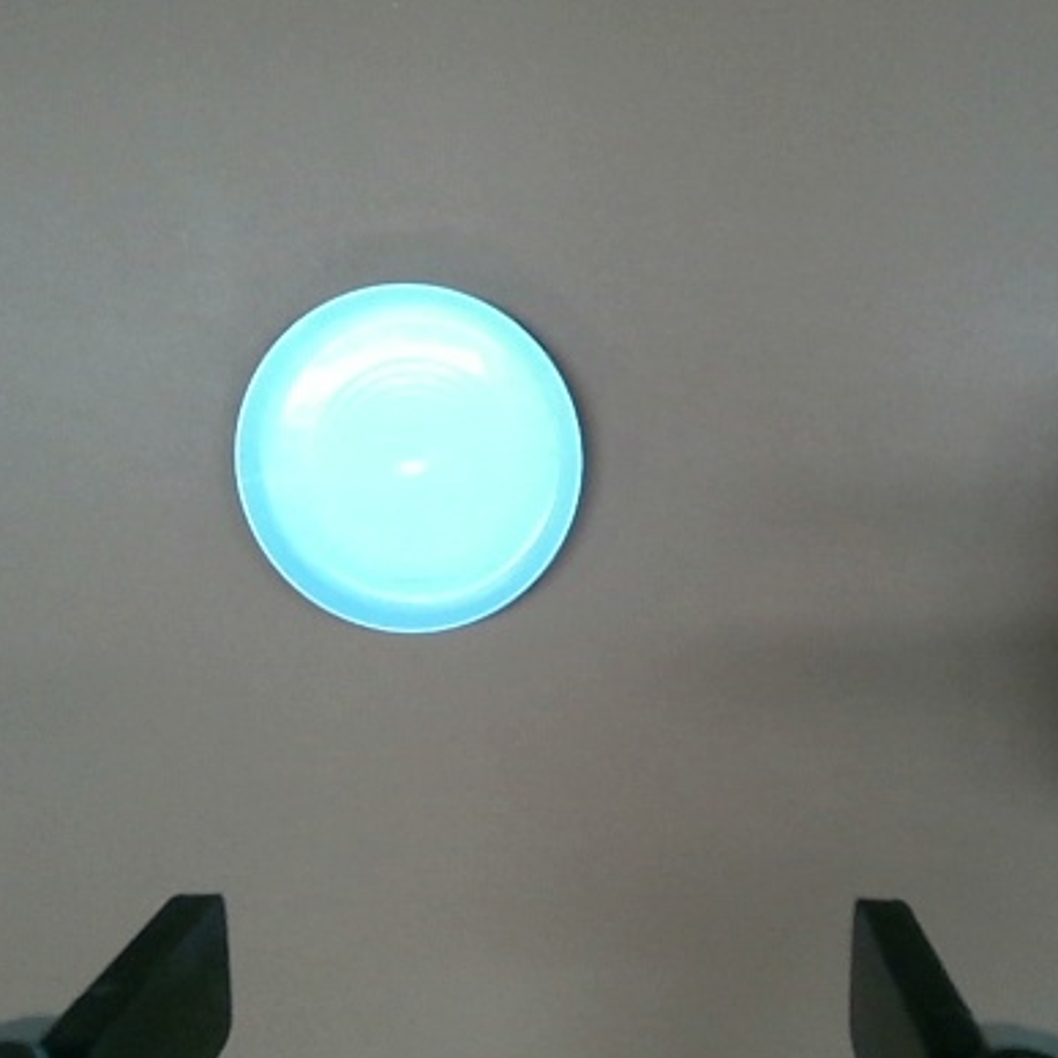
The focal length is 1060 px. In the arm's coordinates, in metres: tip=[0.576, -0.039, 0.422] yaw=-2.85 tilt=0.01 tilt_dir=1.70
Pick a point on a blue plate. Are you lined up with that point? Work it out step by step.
Blue plate: at (407, 440)
Spot straight below the gripper: (590, 594)
Error right in the picture ≈ -0.097 m
Error up in the picture ≈ 0.088 m
Picture right, in the arm's axes = (cos(yaw), sin(yaw)) = (cos(-2.85), sin(-2.85)) = (-0.958, -0.287)
Picture up, in the arm's axes = (-sin(yaw), cos(yaw)) = (0.287, -0.958)
Move = error right * picture right + error up * picture up = -0.097 * (-0.958, -0.287) + 0.088 * (0.287, -0.958) = (0.118, -0.056) m
Target = tip + move = (0.576, -0.039) + (0.118, -0.056) = (0.694, -0.095) m
Length of the move = sqrt(0.118^2 + (-0.056)^2) = 0.131 m
Lined up (within 0.02 m)? 0.131 >= 0.02, so no
